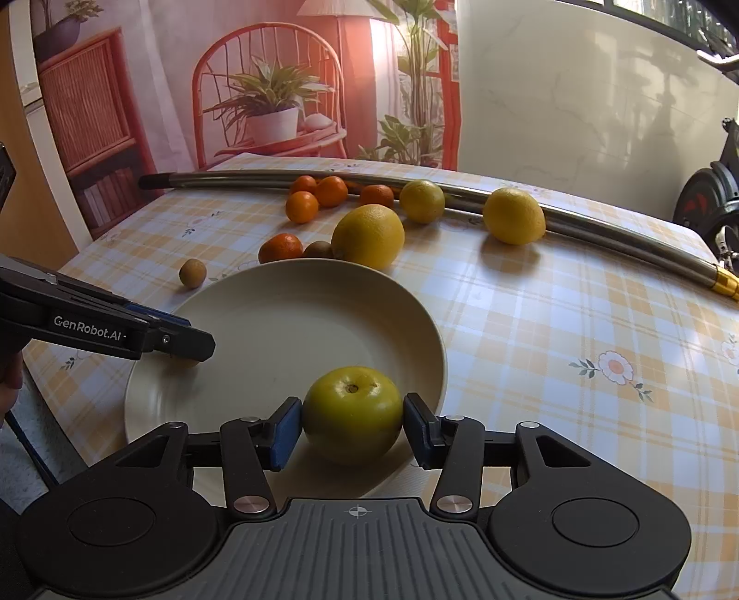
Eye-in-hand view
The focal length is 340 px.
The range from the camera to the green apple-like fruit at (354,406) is 0.123m.
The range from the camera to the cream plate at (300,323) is 0.245m.
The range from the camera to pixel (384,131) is 0.945m.
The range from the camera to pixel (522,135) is 1.086m.
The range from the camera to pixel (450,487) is 0.063m.
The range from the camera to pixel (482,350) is 0.216m.
